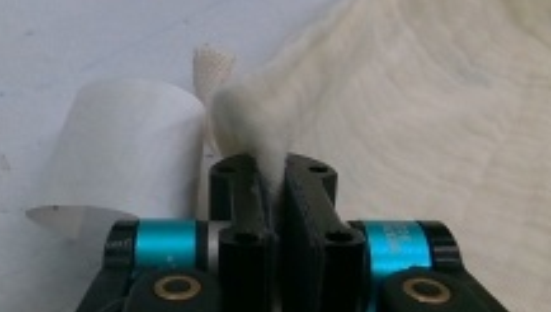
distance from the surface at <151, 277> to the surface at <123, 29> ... 100 millimetres
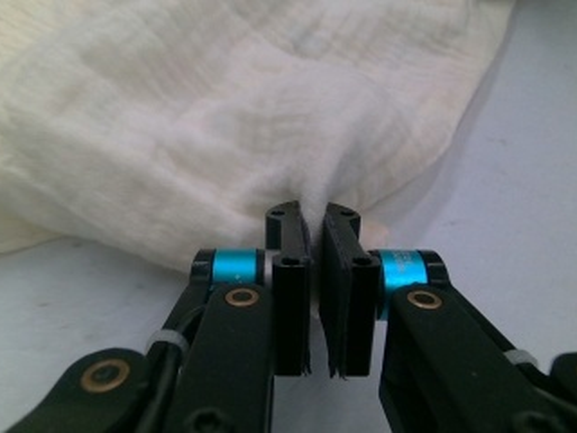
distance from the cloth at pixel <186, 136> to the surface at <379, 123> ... 59 millimetres
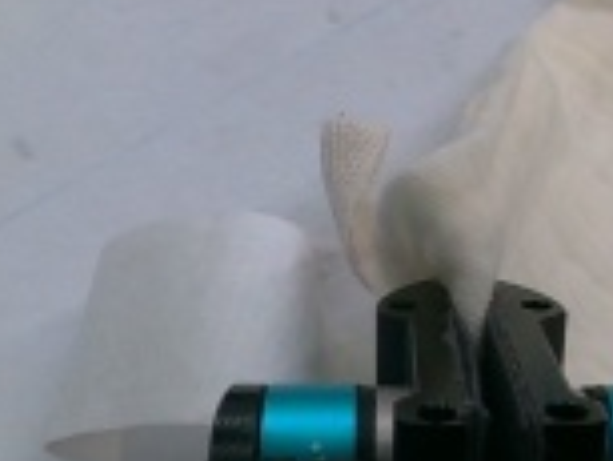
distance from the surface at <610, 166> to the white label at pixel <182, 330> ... 88 millimetres
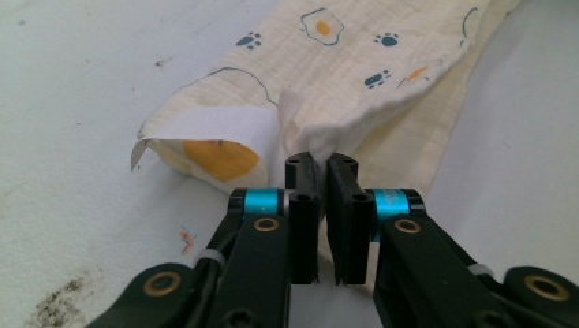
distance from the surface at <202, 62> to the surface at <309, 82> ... 83 millimetres
